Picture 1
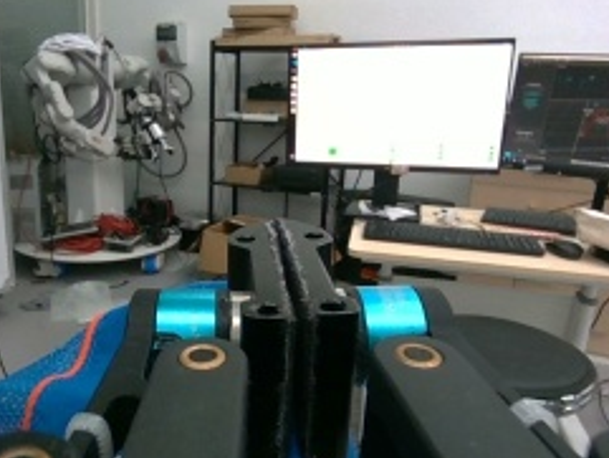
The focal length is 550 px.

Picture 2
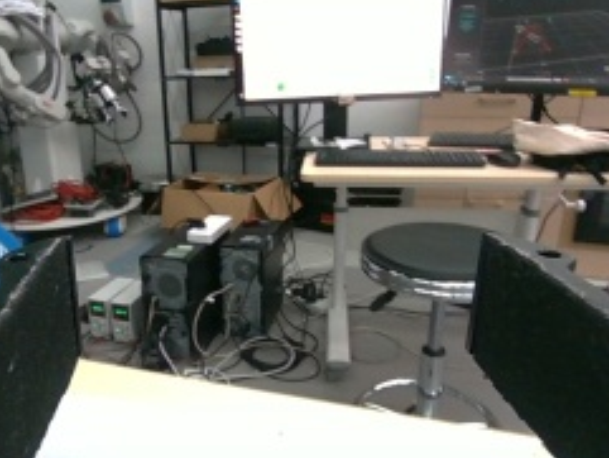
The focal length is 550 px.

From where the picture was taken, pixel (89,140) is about 356 centimetres away.
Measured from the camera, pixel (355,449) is 44 centimetres away.
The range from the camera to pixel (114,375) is 53 centimetres.
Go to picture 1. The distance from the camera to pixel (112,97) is 305 centimetres.
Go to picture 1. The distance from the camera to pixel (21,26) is 296 centimetres.
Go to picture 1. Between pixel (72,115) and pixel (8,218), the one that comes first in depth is pixel (8,218).
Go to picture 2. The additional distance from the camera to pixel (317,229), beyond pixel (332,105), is 131 centimetres.
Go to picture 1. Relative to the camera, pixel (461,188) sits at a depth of 291 centimetres.
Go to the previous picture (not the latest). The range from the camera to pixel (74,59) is 283 centimetres.
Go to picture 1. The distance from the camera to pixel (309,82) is 173 centimetres.
